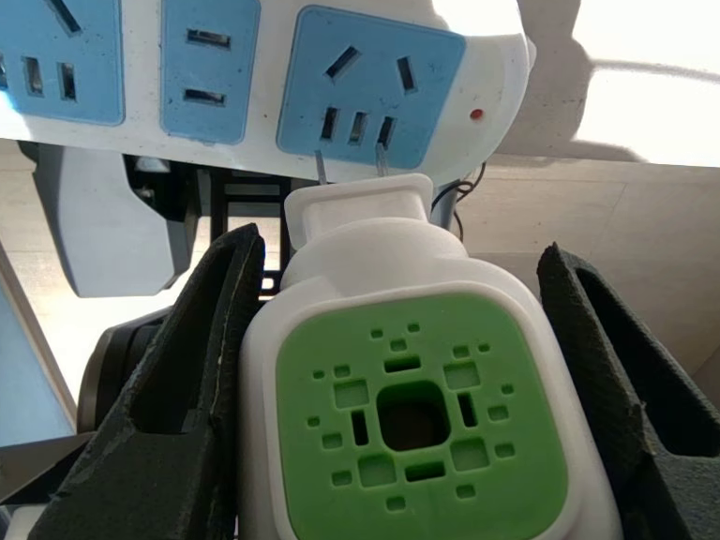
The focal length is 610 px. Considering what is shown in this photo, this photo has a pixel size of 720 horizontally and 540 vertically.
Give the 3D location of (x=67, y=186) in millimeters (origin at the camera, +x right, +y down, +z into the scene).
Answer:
(-381, -109, 779)

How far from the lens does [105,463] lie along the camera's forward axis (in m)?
0.079

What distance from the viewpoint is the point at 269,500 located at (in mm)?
84

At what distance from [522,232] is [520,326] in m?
1.228

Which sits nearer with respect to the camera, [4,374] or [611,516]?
[611,516]

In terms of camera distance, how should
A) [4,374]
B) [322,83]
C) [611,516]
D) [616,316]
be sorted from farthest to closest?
1. [4,374]
2. [322,83]
3. [616,316]
4. [611,516]

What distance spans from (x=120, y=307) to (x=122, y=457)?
4.460ft

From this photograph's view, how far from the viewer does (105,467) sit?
0.258 ft

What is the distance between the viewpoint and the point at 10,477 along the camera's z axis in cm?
30.6

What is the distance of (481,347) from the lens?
9.1 cm

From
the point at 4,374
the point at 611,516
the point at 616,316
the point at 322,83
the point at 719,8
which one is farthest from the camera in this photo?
the point at 4,374

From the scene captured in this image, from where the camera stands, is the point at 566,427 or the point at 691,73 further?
the point at 691,73

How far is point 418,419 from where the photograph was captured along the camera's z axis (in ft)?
0.294

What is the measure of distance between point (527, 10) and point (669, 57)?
0.043m

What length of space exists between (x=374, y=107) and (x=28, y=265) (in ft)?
4.248

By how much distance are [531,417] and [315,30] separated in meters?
0.083

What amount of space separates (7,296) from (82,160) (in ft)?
1.994

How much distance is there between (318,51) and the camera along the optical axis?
0.122 meters

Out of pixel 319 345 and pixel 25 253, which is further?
pixel 25 253

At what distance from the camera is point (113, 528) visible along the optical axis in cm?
7.1

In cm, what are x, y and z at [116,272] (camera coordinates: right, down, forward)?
(-36.4, 0.4, 89.5)

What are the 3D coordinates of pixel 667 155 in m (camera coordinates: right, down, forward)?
(0.095, -0.035, 0.187)

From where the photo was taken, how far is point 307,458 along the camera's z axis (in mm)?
84
